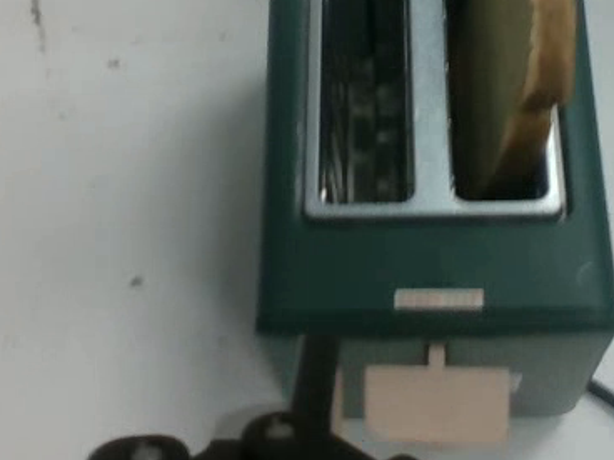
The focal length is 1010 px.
Prompt: Point to the bread, then give the depth in cm. If it isn't there, say can't see it.
Response: (x=516, y=42), 35 centimetres

Prompt: Give me the depth of the lever. [cm] No need to be exact. If it isn't there, say can't see it.
Response: Estimated at 36 centimetres.

